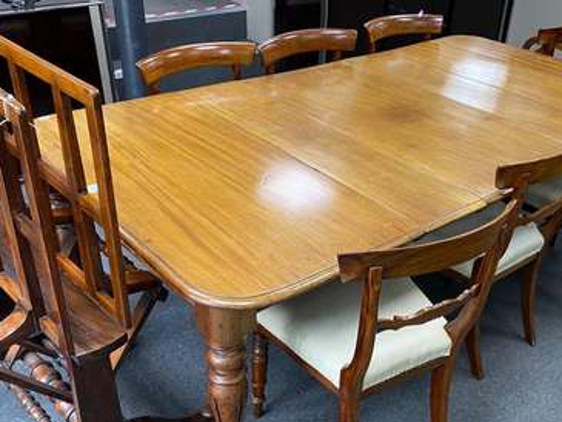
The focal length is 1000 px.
The upholstered seat cushion seen at (339, 330), length end to end (meters)? Round it.
It measures roughly 0.6m.
In this picture, how far from the camera is the upholstered seat cushion seen at (339, 330) (meters)? Round it.
The depth is 2.9m.
What depth would a depth sensor at the camera report for the sabre chair leg seen at (441, 415) (meters)? Round it.
About 3.1m from the camera.
